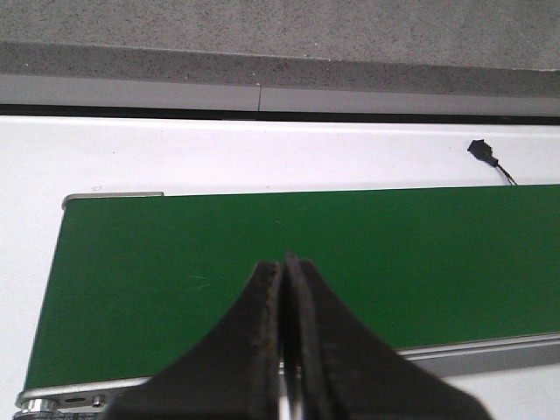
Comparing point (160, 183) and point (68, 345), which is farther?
point (160, 183)

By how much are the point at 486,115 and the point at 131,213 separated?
511 mm

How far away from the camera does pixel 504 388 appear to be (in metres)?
0.36

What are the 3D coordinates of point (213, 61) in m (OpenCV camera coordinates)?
(-0.076, -0.145, 0.485)

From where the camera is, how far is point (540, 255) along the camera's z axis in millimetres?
375

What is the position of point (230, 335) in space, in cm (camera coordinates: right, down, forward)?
(-0.9, 2.6, 7.7)

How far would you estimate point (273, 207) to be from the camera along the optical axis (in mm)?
375

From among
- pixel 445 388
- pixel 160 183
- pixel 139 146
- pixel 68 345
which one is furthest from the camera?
pixel 139 146

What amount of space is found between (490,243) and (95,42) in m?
0.44

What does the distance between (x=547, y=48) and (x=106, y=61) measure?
572 mm

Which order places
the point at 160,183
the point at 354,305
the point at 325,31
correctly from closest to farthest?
the point at 354,305
the point at 160,183
the point at 325,31

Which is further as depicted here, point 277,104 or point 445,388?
point 277,104

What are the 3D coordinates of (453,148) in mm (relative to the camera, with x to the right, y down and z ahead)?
(230, -56, 573)

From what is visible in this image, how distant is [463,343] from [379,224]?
0.369 ft

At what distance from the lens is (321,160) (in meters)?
0.53

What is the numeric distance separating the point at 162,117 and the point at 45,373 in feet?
1.12

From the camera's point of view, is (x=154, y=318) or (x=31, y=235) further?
(x=31, y=235)

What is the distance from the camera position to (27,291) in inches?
14.43

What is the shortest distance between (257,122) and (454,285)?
318mm

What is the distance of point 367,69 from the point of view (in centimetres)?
51.6

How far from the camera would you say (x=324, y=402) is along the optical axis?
6.3 centimetres

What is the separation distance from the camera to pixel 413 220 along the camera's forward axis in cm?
38.5

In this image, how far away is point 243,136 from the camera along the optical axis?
536 millimetres
